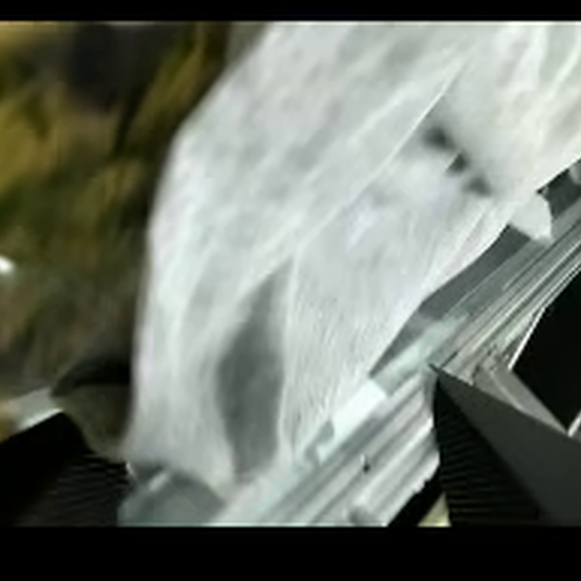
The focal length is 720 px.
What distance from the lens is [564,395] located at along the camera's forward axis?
66.6 centimetres

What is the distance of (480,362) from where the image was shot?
0.531 metres

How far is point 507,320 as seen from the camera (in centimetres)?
54.6

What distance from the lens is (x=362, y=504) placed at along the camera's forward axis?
440mm

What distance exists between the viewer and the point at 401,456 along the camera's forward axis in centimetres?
46.2

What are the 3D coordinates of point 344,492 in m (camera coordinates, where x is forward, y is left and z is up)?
(0.432, -0.032, -0.120)

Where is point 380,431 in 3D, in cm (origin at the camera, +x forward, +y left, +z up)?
(44.7, -5.6, -8.7)

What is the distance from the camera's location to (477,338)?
511mm

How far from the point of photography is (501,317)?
53.1cm

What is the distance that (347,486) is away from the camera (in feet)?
1.423

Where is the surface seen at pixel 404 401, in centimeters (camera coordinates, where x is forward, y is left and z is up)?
(45.8, -7.2, -7.0)

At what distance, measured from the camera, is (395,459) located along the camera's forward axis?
0.459 meters
